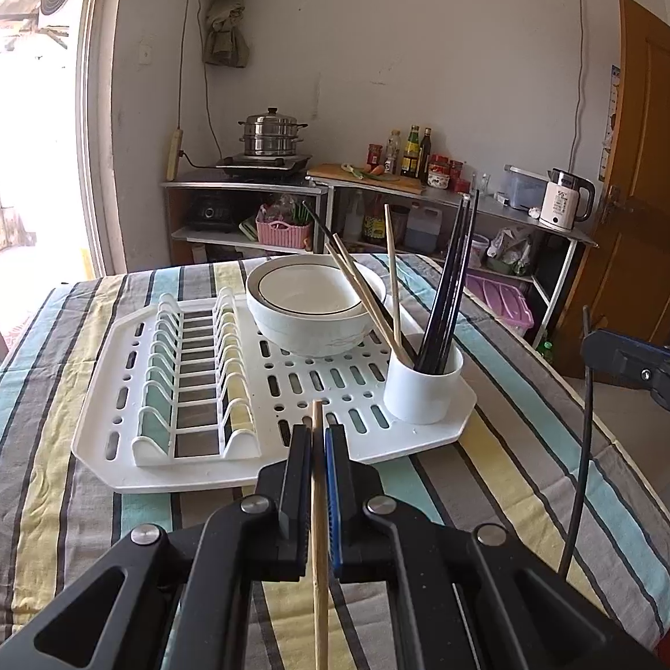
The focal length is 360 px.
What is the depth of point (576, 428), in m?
0.33
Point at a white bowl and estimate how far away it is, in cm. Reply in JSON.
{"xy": [323, 302], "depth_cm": 41.6}
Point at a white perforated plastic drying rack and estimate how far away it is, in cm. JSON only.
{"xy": [191, 401], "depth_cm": 32.8}
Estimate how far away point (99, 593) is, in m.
0.05
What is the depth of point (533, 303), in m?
1.46
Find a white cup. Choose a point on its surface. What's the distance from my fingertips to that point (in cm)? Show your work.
Where the fingertips would meet: pixel (319, 435), depth ≈ 13.1 cm
White cup: pixel (416, 398), depth ≈ 30.5 cm
Ahead = object depth - fingertip depth = 30.5 - 13.1 = 17.4 cm
Right of the fingertips ≈ 8.5 cm
Down from the fingertips ≈ 1.4 cm
Distance = √(ahead² + right² + down²) = √(17.4² + 8.5² + 1.4²) = 19.4 cm
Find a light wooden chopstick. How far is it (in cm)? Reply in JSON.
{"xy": [396, 331], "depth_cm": 31.9}
